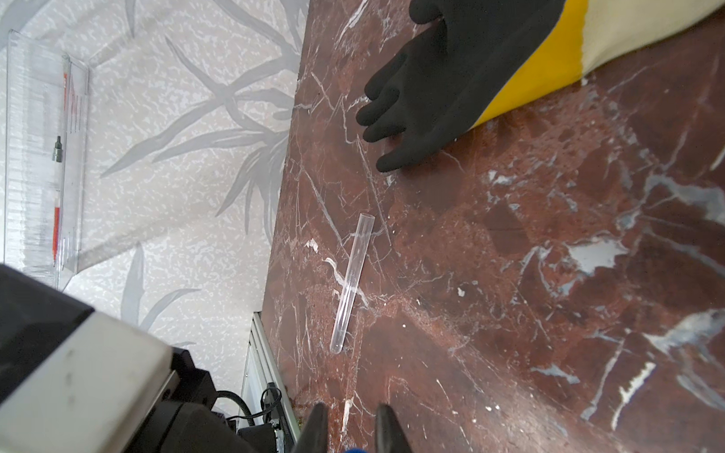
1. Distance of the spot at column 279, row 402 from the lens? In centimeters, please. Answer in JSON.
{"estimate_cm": 47.3}
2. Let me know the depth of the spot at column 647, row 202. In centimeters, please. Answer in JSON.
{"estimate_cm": 13.0}
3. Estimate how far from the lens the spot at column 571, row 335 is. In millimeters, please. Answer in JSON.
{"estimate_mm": 146}
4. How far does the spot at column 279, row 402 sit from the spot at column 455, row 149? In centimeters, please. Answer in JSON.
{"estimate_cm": 45.4}
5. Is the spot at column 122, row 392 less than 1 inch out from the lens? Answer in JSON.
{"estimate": false}
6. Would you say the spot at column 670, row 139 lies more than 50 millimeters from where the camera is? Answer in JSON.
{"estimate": true}
